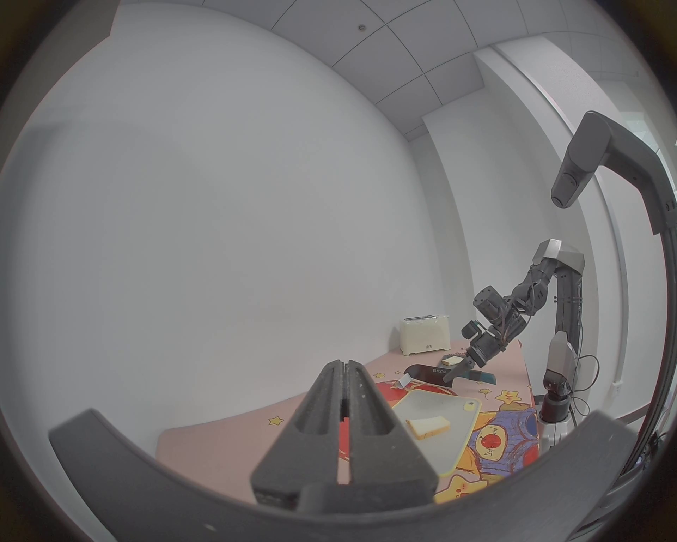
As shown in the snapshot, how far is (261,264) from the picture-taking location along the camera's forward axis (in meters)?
0.50

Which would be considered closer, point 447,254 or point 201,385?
point 201,385

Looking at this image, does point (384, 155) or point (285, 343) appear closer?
point (285, 343)

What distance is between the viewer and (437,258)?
171.9 cm

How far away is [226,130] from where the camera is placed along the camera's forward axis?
17.85 inches

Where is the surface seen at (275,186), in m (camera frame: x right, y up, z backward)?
(-0.221, 0.291, -0.573)

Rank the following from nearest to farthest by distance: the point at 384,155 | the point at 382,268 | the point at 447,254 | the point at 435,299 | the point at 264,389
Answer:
1. the point at 264,389
2. the point at 382,268
3. the point at 384,155
4. the point at 435,299
5. the point at 447,254

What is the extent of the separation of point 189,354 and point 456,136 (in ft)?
8.36

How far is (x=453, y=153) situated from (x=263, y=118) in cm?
186.7

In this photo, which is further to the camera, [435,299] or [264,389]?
[435,299]

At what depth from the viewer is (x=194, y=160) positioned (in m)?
0.38

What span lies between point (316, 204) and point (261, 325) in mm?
480

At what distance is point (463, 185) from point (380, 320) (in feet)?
5.19

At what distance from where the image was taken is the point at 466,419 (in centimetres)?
27.3

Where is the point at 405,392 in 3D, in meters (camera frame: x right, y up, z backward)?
(0.186, -0.350, -0.460)

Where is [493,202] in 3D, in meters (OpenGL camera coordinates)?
(1.368, 0.624, -1.292)

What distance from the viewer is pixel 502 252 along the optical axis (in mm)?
1251

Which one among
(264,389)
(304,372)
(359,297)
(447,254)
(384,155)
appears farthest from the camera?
(447,254)

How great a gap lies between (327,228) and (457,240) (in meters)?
1.51

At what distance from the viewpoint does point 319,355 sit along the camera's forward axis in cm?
58.4

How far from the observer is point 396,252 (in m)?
1.08

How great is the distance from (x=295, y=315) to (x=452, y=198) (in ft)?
6.33

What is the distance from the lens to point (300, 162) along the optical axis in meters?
0.67
